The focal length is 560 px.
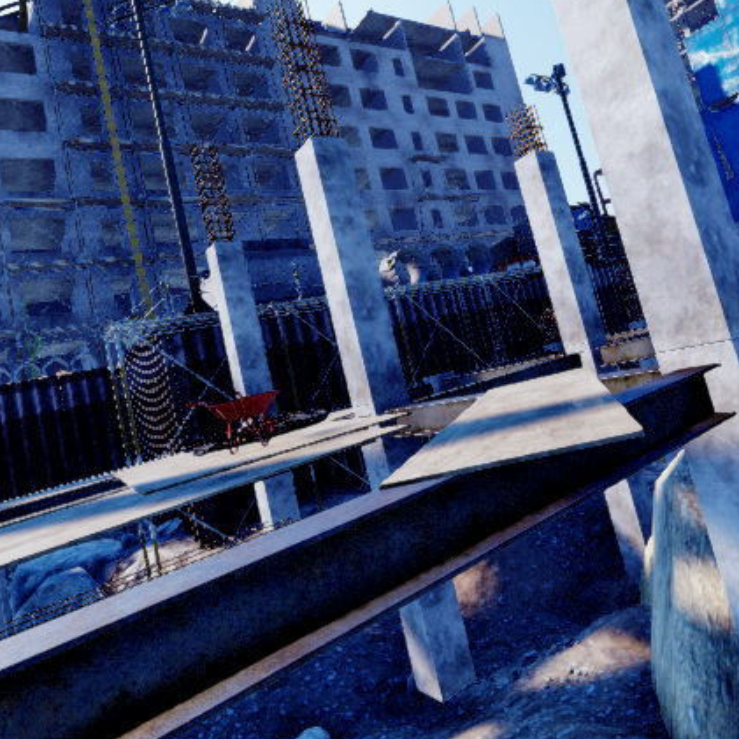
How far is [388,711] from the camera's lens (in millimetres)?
9577

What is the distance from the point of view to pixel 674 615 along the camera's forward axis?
20.6 feet

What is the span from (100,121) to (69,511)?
41443mm

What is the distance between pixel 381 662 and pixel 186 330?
33.2 ft

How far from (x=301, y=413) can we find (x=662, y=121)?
630 centimetres

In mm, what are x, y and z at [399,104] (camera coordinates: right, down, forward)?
(2995, -26166, 52269)

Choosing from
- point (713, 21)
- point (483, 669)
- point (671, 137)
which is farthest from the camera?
point (713, 21)

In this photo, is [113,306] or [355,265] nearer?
[355,265]

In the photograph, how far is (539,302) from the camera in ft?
78.1

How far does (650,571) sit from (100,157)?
1610 inches

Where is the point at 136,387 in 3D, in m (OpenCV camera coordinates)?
(-7.88, 0.42, 20.55)

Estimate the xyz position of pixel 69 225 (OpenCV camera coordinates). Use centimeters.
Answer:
(-1893, -947, 3726)

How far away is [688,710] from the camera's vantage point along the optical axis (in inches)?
233

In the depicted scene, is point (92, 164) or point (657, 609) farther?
point (92, 164)

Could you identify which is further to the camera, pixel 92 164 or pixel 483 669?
pixel 92 164

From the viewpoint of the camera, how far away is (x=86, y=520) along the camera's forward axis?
4.33 metres

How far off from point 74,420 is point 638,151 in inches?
877

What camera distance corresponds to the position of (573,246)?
10.8 meters

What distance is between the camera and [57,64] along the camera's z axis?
37.9 m

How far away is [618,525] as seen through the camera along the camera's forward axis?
10.9 metres

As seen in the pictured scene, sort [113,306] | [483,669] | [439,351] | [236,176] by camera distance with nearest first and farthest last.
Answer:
[483,669], [439,351], [113,306], [236,176]

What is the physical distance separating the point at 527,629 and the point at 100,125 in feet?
148

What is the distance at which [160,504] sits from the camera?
4.10 m
